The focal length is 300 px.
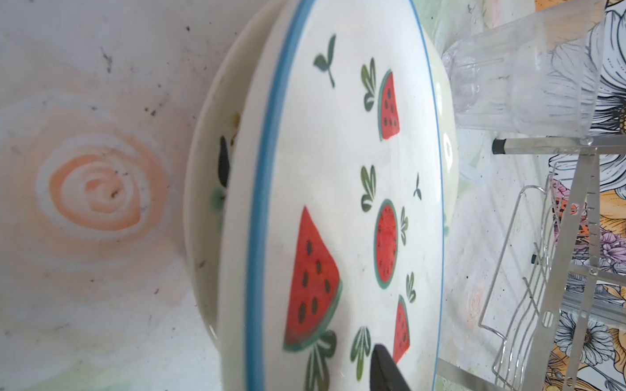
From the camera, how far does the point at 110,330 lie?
0.350ft

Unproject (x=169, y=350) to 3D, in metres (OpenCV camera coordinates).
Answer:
(-0.056, 0.057, 0.121)

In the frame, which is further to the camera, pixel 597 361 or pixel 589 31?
pixel 597 361

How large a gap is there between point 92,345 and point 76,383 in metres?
0.01

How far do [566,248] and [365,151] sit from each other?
9.22 inches

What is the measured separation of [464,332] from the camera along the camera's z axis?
1.094 feet

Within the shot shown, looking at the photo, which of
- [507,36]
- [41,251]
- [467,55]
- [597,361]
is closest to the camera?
[41,251]

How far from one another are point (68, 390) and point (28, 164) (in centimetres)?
6.9

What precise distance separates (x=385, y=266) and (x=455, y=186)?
120 millimetres

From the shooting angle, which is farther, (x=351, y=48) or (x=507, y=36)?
(x=507, y=36)

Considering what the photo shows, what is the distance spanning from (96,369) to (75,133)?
7.4 centimetres

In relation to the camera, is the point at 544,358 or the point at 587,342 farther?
the point at 587,342

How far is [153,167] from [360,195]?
79mm

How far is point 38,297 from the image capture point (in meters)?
0.09

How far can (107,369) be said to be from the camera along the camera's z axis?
108mm

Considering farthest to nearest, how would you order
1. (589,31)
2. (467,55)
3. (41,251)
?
1. (467,55)
2. (589,31)
3. (41,251)

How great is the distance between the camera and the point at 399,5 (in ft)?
0.46

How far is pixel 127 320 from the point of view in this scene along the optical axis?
4.32 inches

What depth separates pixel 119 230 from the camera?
105 mm

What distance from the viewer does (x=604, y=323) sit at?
0.74 meters

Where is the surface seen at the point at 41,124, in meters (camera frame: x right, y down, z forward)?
(-0.078, -0.019, 0.089)

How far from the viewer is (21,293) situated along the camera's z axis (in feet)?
0.30

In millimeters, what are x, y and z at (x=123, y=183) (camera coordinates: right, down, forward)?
(-64, -4, 104)
